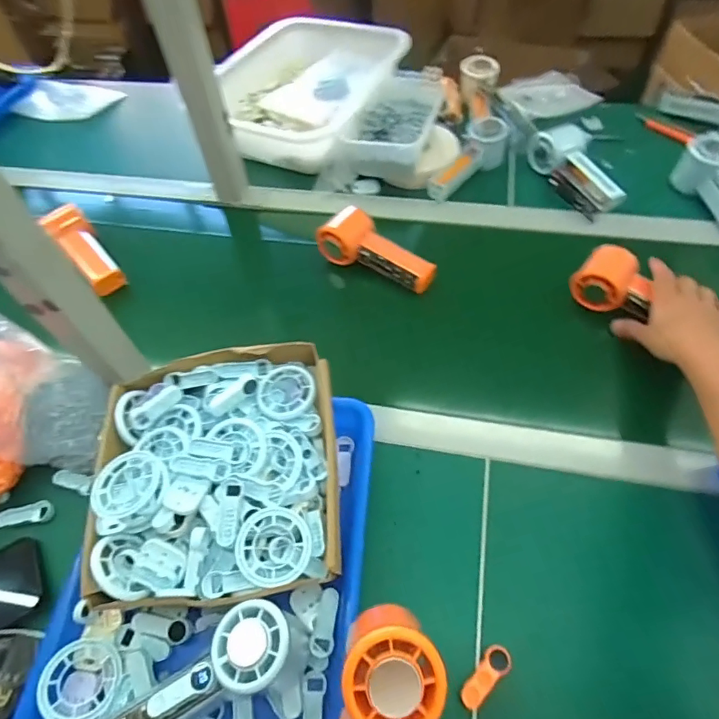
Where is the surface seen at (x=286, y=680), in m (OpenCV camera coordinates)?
(-0.058, 0.253, 0.375)

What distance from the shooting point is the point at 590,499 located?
0.46m

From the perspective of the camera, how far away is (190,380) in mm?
456

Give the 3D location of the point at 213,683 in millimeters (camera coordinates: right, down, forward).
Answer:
(-103, 230, 338)

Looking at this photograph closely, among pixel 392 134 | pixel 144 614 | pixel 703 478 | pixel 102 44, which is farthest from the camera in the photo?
pixel 102 44

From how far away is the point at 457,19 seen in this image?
1.82 m

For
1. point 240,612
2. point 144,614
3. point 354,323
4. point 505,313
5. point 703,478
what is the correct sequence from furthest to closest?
1. point 354,323
2. point 505,313
3. point 703,478
4. point 144,614
5. point 240,612

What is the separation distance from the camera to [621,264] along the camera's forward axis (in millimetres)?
549

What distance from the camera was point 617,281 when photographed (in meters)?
0.55

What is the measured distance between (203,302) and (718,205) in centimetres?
79.1

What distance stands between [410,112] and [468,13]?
143.4cm

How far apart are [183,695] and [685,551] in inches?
17.02

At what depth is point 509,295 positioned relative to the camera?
0.79 m

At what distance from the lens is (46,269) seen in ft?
1.25

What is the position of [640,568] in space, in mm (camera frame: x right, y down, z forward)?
(256, 190, 433)

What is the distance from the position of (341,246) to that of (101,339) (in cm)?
29.6

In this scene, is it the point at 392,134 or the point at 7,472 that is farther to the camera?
the point at 392,134

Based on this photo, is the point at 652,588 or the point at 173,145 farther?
the point at 173,145

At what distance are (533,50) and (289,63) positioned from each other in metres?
1.66

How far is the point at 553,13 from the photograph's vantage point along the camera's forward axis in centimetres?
183.9

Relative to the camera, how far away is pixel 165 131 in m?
0.94

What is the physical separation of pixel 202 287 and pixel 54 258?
464 mm

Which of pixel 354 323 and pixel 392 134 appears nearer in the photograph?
pixel 392 134
